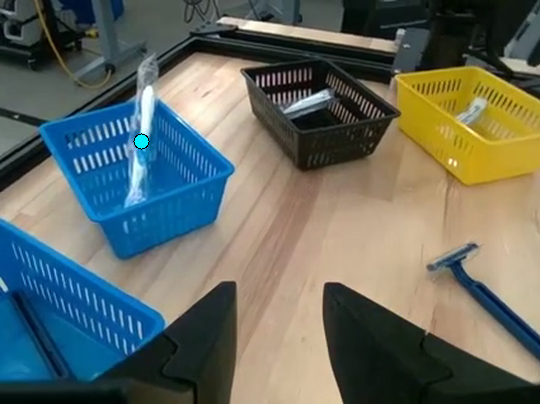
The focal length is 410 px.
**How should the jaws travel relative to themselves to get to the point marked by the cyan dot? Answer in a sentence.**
Getting the fingertips onto the point marked by the cyan dot requires moving 4.0 in to the left, 0.3 in up and 10.7 in forward.

